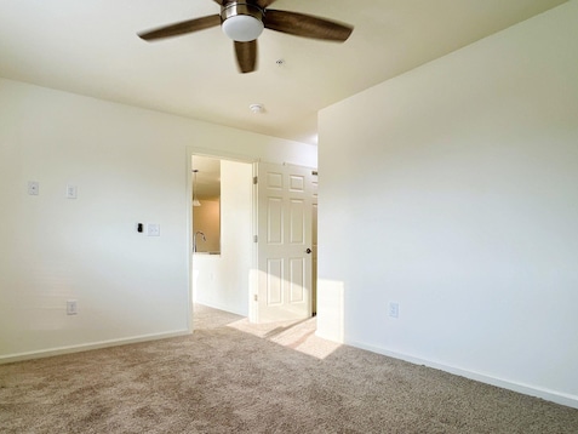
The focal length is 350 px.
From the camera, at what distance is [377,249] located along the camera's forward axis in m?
3.12

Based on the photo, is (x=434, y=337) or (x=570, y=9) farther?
(x=434, y=337)

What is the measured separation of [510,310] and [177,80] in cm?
295

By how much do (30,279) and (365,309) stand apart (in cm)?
291

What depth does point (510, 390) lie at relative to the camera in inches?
91.9

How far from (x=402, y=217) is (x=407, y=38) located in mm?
1330

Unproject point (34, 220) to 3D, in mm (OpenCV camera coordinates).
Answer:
(-2163, 26, 2744)

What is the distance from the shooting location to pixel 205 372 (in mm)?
2529

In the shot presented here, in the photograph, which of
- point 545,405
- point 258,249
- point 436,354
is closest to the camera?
point 545,405

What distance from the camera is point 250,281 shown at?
14.0 feet

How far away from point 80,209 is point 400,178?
283cm

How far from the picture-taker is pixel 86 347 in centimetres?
297

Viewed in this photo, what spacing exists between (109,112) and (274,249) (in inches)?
93.4

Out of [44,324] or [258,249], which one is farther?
[258,249]

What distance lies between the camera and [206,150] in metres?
3.80

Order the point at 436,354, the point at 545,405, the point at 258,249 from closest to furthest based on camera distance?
the point at 545,405
the point at 436,354
the point at 258,249

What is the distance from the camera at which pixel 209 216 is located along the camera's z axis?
31.3ft

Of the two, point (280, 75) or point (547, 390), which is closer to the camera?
point (547, 390)

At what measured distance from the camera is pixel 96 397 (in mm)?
2071

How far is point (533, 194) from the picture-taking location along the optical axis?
2.29 m

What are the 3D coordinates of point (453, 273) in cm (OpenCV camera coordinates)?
(118, 41, 264)

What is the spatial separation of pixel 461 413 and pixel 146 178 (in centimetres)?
313

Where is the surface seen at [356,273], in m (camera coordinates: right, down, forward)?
(0.61, 0.52, 3.28)
